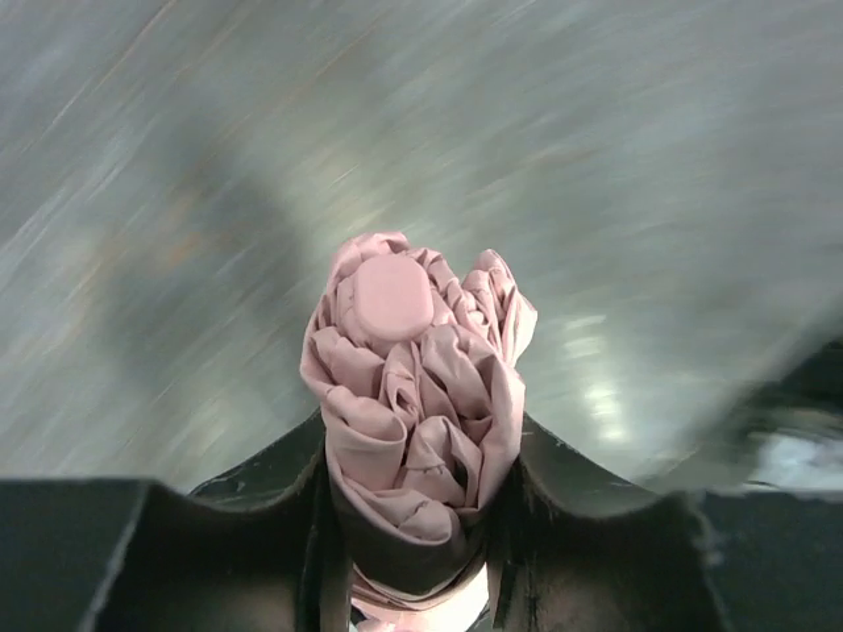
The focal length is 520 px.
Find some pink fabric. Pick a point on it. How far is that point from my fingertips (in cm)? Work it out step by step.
Where the fingertips would meet: pixel (422, 385), depth ≈ 14.9 cm
Pink fabric: pixel (411, 352), depth ≈ 9.4 cm
Ahead = object depth − fingertip depth = 9.4 − 14.9 = -5.5 cm
Right of the fingertips ≈ -0.1 cm
Down from the fingertips ≈ -1.3 cm
Straight-line distance = √(ahead² + right² + down²) = √((-5.5)² + (-0.1)² + (-1.3)²) = 5.7 cm
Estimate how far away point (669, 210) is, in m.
0.326
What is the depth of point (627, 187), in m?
0.303
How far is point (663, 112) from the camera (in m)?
0.299
